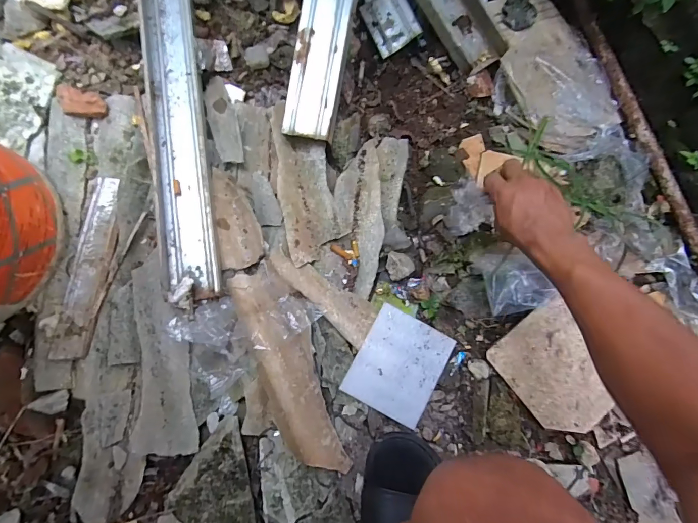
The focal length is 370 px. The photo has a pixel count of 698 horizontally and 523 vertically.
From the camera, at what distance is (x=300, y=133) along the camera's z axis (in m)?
0.546

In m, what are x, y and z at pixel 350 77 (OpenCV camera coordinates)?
(0.002, -0.306, 0.610)

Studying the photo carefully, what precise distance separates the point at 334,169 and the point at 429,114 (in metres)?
0.177

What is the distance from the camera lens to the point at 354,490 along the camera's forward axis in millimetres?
503

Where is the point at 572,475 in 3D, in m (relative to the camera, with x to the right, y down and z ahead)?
(0.309, 0.296, 0.508)

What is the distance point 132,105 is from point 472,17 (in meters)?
0.547

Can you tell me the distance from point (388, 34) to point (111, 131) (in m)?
0.464

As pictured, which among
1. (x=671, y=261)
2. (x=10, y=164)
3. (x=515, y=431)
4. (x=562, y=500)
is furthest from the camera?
(x=671, y=261)

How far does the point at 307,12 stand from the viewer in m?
0.532

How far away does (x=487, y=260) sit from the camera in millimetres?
528

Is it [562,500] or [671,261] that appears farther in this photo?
[671,261]

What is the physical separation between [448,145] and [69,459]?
2.334 ft

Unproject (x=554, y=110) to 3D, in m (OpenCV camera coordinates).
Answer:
(0.328, -0.241, 0.586)

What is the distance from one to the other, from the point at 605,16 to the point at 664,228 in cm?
35.6

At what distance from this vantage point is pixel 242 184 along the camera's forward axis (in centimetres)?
57.6

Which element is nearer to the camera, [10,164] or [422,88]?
[10,164]

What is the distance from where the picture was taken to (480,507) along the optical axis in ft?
0.570

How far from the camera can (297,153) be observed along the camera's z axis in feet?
1.911

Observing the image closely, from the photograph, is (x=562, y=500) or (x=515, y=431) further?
(x=515, y=431)

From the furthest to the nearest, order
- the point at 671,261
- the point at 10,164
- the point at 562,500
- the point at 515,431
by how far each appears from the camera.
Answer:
1. the point at 671,261
2. the point at 515,431
3. the point at 10,164
4. the point at 562,500

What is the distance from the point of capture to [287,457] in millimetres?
493

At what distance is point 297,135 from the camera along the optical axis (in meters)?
0.552

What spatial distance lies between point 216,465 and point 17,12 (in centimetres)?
74.2
